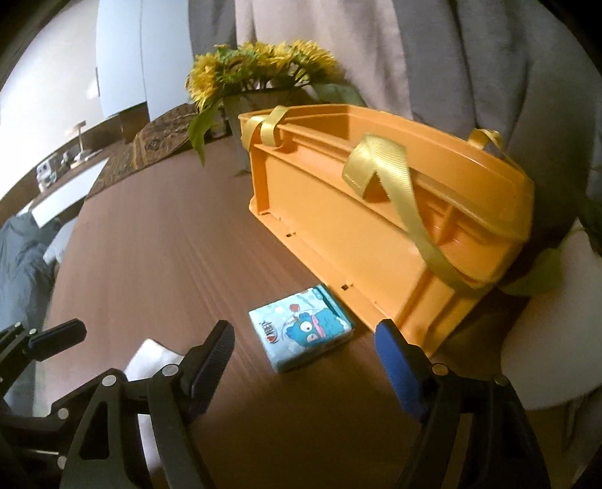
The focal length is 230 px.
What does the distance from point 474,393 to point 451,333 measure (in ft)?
0.527

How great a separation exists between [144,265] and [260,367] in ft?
0.682

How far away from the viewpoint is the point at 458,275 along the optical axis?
0.097 m

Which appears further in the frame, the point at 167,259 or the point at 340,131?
the point at 340,131

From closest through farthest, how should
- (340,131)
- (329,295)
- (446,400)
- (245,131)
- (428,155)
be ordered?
(446,400), (329,295), (245,131), (428,155), (340,131)

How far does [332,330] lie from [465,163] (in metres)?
0.230

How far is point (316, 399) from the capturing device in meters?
0.149

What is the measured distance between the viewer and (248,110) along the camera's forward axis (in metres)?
0.338

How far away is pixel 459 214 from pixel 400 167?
1.38 inches

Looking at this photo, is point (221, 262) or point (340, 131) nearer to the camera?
point (221, 262)

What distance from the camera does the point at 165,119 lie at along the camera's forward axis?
0.790 metres

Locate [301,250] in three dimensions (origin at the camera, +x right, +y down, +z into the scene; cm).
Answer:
(0.0, 0.6, 25.2)

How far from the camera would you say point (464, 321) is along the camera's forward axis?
191 millimetres

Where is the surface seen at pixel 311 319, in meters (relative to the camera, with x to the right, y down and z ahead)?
(0.008, 0.057, 0.174)

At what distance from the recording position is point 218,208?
35.0cm

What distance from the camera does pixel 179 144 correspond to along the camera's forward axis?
0.612 metres

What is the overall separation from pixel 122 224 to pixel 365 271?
0.413 meters

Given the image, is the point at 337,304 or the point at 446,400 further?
the point at 337,304

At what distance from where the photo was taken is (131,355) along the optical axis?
0.164m

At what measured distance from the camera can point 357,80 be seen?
0.322 metres

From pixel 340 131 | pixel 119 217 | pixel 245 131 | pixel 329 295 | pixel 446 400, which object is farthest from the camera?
pixel 119 217

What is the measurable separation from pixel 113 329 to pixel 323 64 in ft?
1.563

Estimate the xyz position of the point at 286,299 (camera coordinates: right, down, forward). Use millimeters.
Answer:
(-12, 46, 189)
